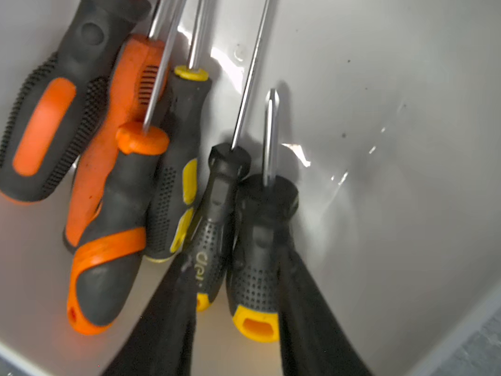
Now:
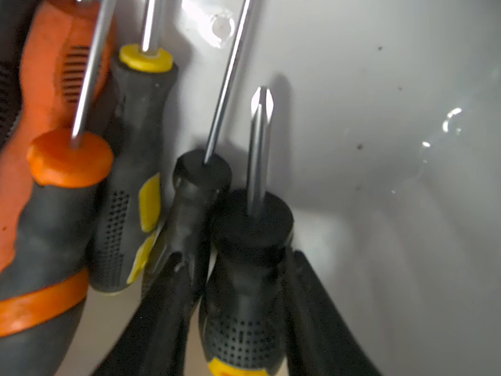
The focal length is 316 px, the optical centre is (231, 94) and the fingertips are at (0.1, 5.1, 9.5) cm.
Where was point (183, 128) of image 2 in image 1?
[214, 127]
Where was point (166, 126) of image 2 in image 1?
[203, 124]
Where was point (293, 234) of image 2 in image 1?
[297, 202]
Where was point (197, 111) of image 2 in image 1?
[224, 114]
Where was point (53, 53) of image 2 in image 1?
[135, 70]
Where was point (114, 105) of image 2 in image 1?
[169, 105]
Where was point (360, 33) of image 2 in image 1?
[335, 53]
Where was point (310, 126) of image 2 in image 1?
[305, 120]
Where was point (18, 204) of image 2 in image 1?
[103, 174]
